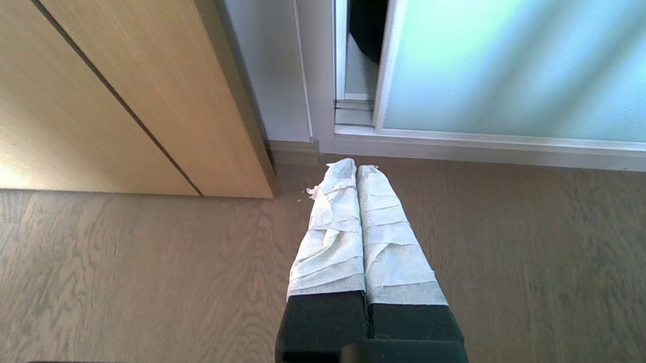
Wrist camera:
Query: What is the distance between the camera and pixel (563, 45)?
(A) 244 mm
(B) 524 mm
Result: (B)
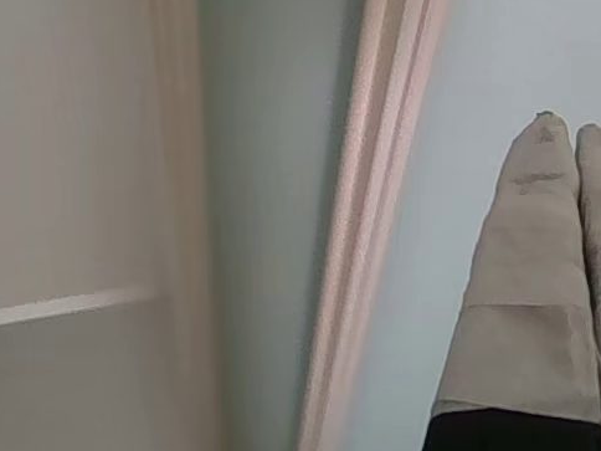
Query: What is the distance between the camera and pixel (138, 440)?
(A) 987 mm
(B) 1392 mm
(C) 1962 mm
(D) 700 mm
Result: (A)
